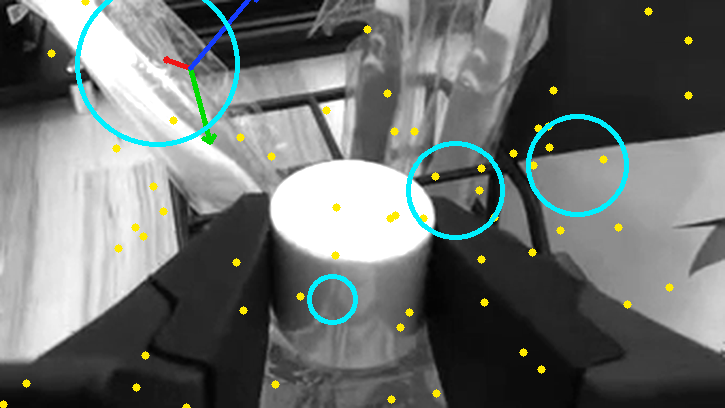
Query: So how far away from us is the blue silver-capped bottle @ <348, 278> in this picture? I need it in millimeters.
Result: Maybe 88 millimetres.
